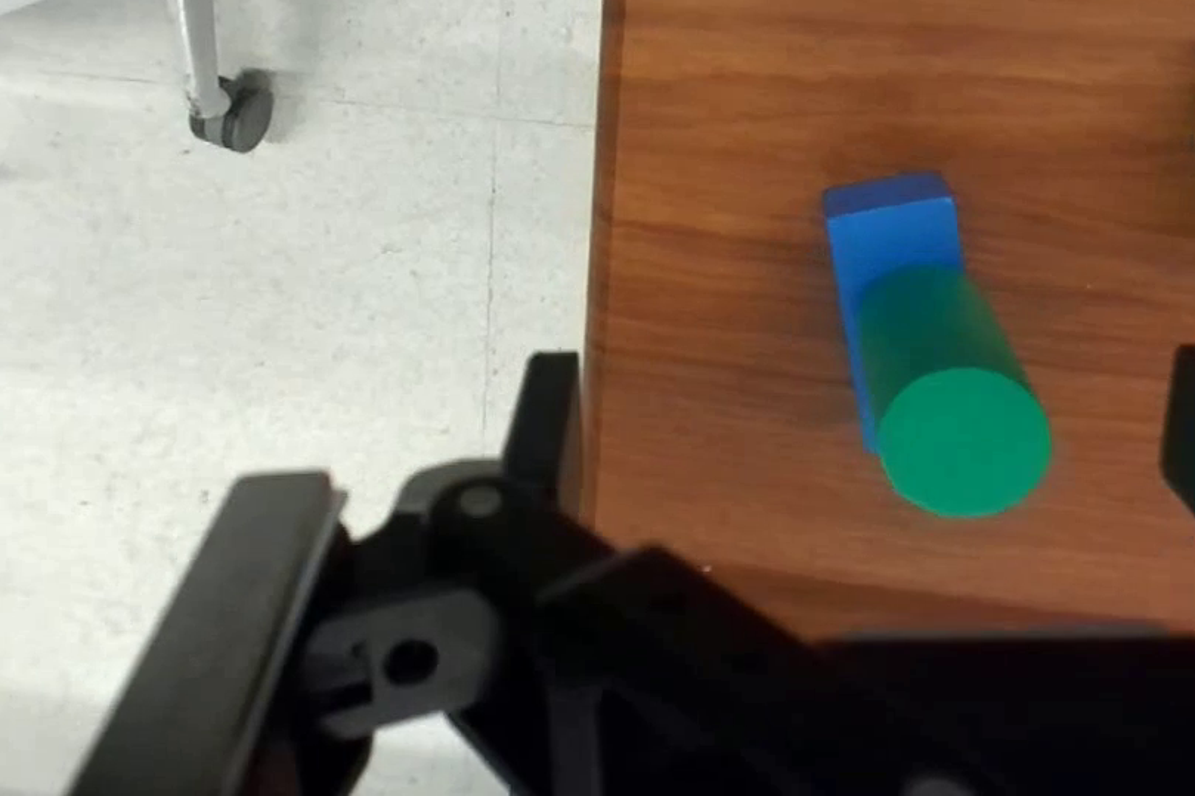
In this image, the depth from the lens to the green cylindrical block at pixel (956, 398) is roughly 18.2 cm.
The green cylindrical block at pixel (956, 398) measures 2.7 cm across.
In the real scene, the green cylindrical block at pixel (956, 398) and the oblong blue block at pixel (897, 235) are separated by 6.3 cm, point to point.
